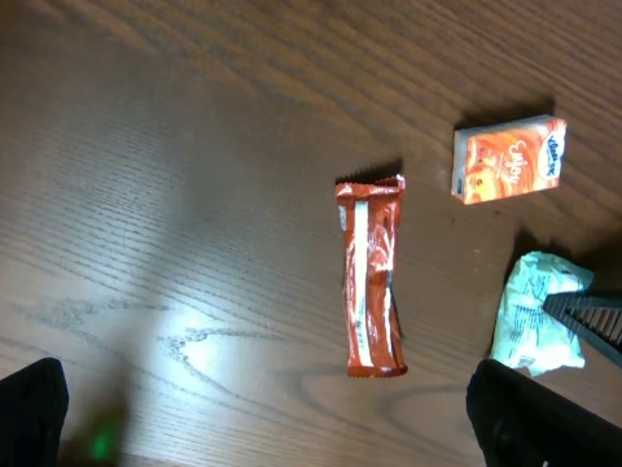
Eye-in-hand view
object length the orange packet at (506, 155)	7.5 centimetres
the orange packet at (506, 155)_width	5.2 centimetres
